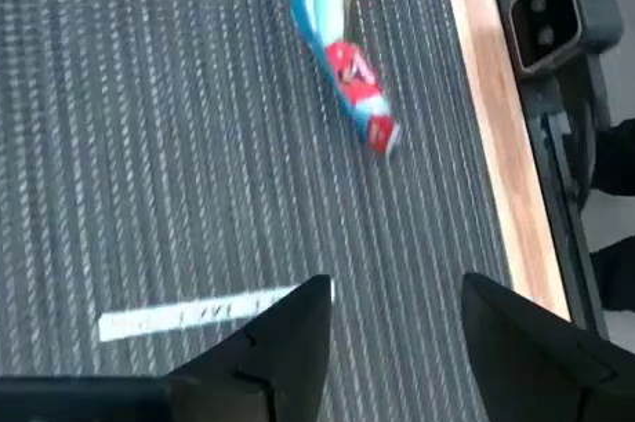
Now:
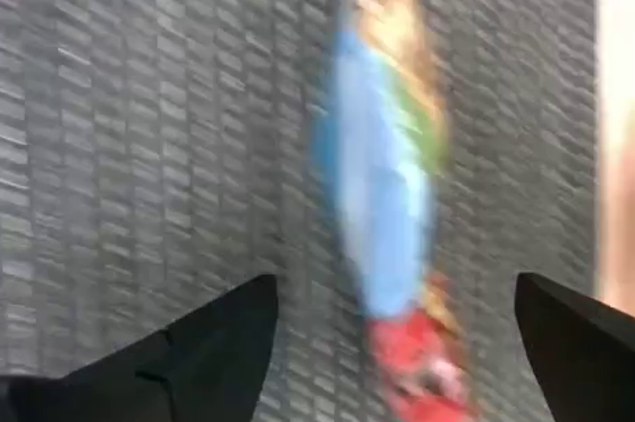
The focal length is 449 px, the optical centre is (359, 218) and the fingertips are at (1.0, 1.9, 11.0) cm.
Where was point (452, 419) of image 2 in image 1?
[370, 90]
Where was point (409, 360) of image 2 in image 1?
[343, 65]
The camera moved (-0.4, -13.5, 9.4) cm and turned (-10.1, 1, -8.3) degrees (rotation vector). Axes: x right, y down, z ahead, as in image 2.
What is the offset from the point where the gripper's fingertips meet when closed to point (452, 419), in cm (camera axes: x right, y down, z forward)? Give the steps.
Same point in image 1: (370, 90)
Lens distortion: small
Corrected for the turn = (370, 90) rotated by (10.1, -1, 8.3) degrees = (388, 2)
Disparity in y = 2 - 419 = -417 px
Pixels from centre = 2 - 218 = -216 px
Depth = (focal length * move down - pixels from centre * move ahead) / disparity = (449 * (-13.5) - (-216) * 9.4) / (-417) = (-6061.5 - (-2030.4)) / (-417) = -4031.1 / (-417) = 9.7 cm
Right of the camera = (x - centre x) * depth / focal length = (452 - 359) * 9.7 / 449 = 2.0 cm
Down from the camera = (y - centre y) * depth / focal length = (419 - 218) * 9.7 / 449 = 4.3 cm
Offset = (right, down, depth) - fingertips = (2.0, 4.3, 9.7) - (1.0, 1.9, 11.0) = (1.0, 2.4, -1.3) cm
Would the fingertips close on that exact spot? no
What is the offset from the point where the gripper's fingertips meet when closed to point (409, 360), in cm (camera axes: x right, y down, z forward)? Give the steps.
Same point in image 1: (343, 65)
Lens distortion: small
Corrected for the turn = (343, 65) rotated by (10.1, -1, 8.3) degrees = (364, -31)
Disparity in y = -31 - 360 = -391 px
Pixels from centre = -31 - 218 = -249 px
Depth = (focal length * move down - pixels from centre * move ahead) / disparity = (449 * (-13.5) - (-249) * 9.4) / (-391) = (-6061.5 - (-2340.6)) / (-391) = -3720.9 / (-391) = 9.5 cm
Right of the camera = (x - centre x) * depth / focal length = (409 - 359) * 9.5 / 449 = 1.1 cm
Down from the camera = (y - centre y) * depth / focal length = (360 - 218) * 9.5 / 449 = 3.0 cm
Offset = (right, down, depth) - fingertips = (1.1, 3.0, 9.5) - (1.0, 1.9, 11.0) = (0.1, 1.1, -1.5) cm
Would the fingertips close on that exact spot? yes
